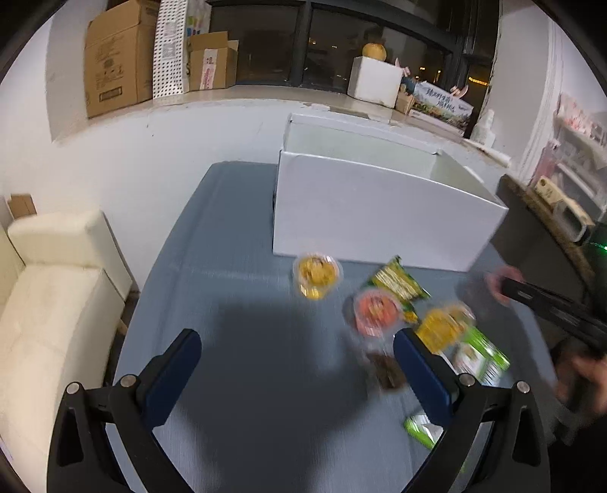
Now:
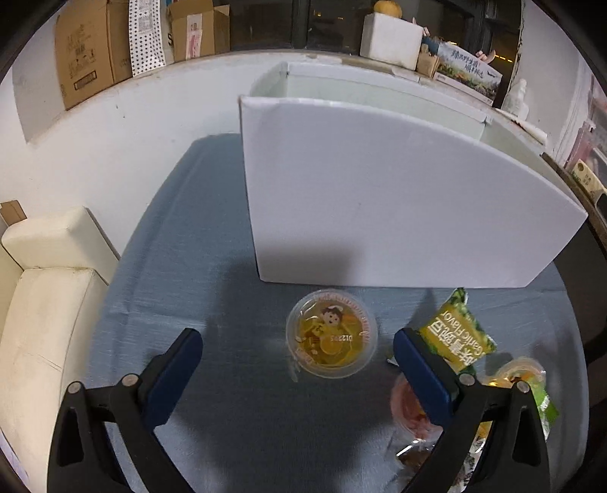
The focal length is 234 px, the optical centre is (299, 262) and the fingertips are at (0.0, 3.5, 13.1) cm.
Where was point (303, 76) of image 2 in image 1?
[303, 123]
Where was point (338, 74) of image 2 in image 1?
[329, 124]
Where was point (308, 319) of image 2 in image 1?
[304, 263]
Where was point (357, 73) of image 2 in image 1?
[343, 123]
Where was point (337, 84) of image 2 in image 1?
[328, 131]
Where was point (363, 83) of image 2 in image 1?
[346, 131]
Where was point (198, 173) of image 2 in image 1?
[221, 189]
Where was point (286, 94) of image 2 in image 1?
[291, 139]
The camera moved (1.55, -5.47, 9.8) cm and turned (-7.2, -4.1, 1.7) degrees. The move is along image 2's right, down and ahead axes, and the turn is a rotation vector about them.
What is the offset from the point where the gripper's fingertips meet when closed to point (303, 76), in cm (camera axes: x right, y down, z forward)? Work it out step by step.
In image 1: (303, 123)
Lens distortion: too large to triangulate
Estimated depth: about 19.8 cm
Right of the camera: about 0.5 cm
Down from the camera: about -20.7 cm
Offset = (right, down, depth) - fingertips = (0.5, -20.7, 19.8) - (0.0, 3.5, 13.1) = (0.5, -24.2, 6.7) cm
Between the fingers? no
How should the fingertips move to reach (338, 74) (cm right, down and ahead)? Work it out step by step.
In image 1: (329, 124)
Lens distortion: too large to triangulate
Estimated depth: about 19.4 cm
Right of the camera: about 4.4 cm
Down from the camera: about -20.8 cm
Offset = (right, down, depth) - fingertips = (4.4, -20.8, 19.4) - (0.0, 3.5, 13.1) = (4.4, -24.3, 6.3) cm
Between the fingers? no
